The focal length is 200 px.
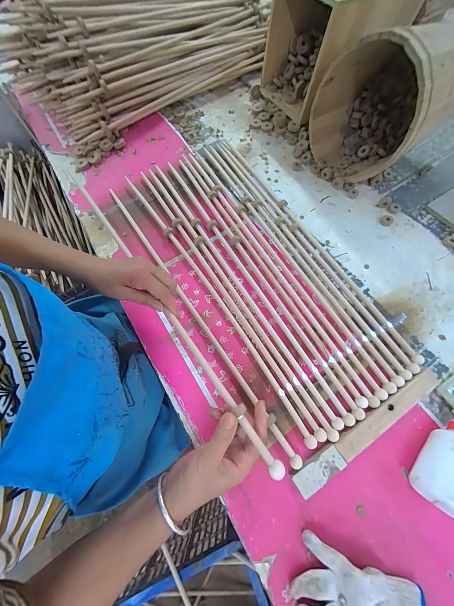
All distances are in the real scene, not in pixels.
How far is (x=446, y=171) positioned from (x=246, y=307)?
628mm

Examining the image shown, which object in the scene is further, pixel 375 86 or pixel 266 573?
pixel 375 86

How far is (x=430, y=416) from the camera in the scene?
13.16 inches

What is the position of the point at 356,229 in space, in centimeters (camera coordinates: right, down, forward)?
(29.7, -16.9, 46.3)

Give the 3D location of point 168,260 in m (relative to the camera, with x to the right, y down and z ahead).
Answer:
(-0.131, -0.096, 0.456)

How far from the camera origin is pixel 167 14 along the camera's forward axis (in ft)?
1.870

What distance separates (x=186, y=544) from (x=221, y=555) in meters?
0.145

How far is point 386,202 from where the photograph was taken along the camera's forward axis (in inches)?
18.60

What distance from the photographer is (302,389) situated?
347 mm

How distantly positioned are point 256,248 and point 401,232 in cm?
33.4

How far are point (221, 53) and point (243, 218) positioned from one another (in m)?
0.564

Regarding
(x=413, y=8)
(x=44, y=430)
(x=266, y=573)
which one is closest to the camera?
(x=44, y=430)

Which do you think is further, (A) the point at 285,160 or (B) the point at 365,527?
(A) the point at 285,160

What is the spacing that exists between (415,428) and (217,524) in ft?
2.000

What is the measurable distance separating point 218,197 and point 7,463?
1.721ft

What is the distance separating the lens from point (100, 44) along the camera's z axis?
0.522 metres

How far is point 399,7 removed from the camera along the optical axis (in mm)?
421

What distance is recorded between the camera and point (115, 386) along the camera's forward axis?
0.254m

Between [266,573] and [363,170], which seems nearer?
[266,573]

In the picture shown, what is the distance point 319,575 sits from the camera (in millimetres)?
267

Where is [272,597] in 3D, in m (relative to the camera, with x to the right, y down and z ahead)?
(0.060, 0.389, 0.266)

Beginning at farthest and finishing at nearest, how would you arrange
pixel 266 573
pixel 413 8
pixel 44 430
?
pixel 413 8 → pixel 266 573 → pixel 44 430

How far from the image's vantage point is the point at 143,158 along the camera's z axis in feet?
1.853
